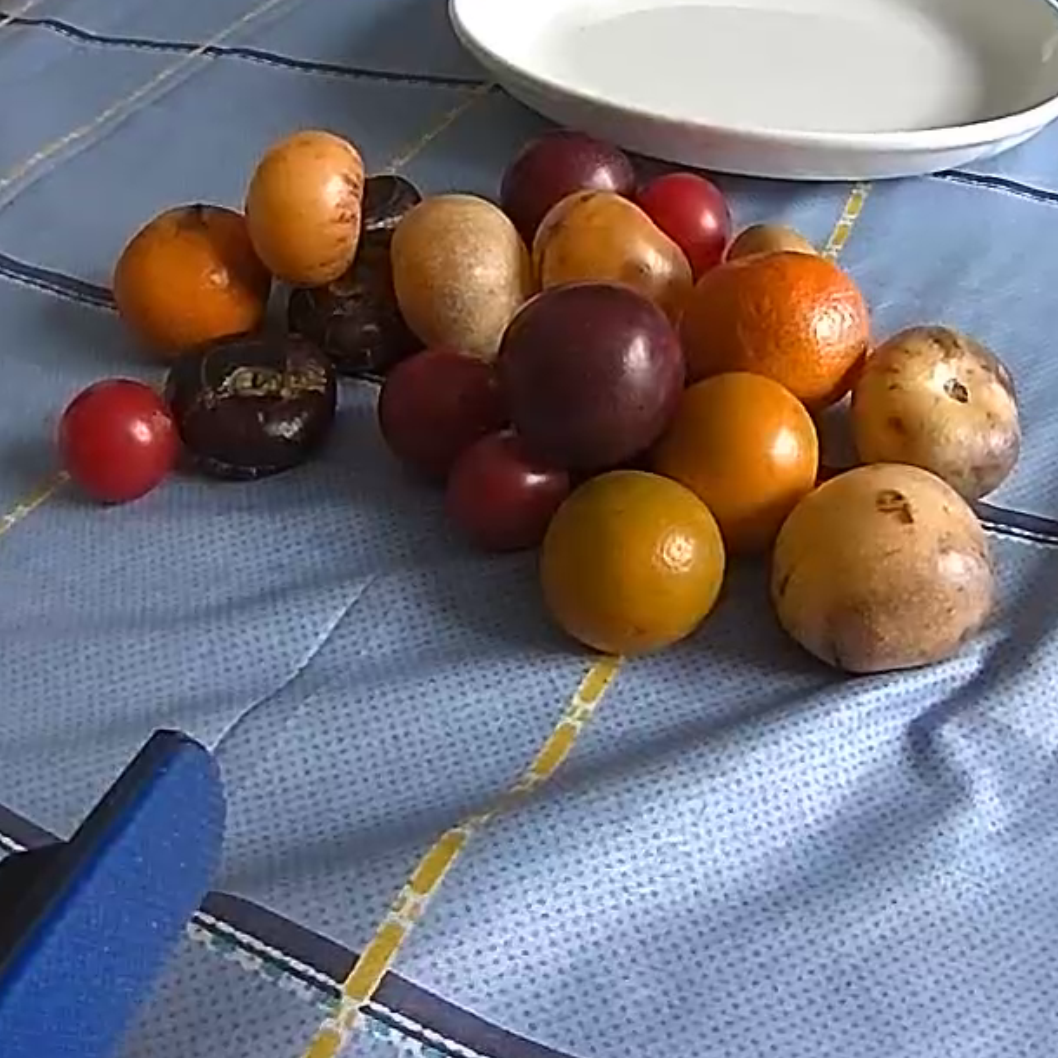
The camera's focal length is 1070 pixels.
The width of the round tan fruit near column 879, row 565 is 1.8 inches.
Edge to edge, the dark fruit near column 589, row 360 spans 1.5 inches.
